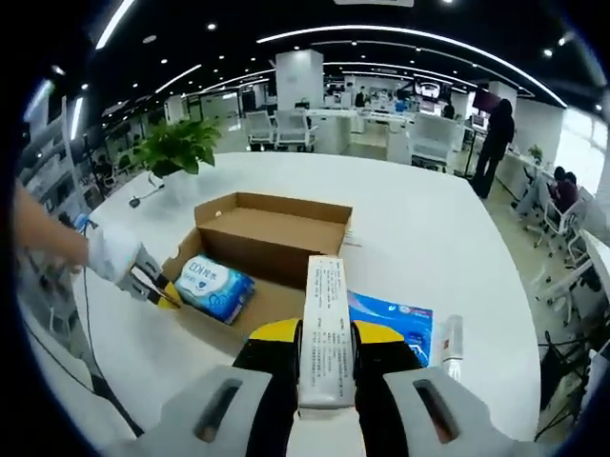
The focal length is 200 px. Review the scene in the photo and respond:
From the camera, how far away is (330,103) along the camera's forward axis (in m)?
4.744

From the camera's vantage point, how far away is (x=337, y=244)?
0.338 metres

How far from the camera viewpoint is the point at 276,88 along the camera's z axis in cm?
434.8

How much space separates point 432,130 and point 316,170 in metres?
1.693

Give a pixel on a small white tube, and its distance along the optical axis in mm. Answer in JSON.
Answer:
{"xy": [450, 339], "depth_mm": 226}

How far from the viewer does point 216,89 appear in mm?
4398

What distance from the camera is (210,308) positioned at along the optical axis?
0.264 m

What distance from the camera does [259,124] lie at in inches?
106.22

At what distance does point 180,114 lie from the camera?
4310mm

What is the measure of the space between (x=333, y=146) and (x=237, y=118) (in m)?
3.801

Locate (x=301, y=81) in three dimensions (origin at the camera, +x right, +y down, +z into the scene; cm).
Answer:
(-47.4, -396.5, 419.5)

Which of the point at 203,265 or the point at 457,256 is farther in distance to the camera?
the point at 457,256

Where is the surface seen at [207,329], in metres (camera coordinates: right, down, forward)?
(-0.196, 0.171, 0.282)

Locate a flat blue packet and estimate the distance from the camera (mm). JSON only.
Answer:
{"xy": [391, 318], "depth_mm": 232}

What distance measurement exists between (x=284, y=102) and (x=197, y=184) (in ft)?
16.523

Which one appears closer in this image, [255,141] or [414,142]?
[414,142]

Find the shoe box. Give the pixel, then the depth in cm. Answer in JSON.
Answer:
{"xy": [273, 249], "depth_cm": 32.5}

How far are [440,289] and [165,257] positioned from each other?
655 mm

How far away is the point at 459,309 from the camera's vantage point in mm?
292

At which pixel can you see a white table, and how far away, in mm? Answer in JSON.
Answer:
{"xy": [418, 238], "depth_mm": 453}

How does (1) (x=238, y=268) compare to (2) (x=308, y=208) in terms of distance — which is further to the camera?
(2) (x=308, y=208)
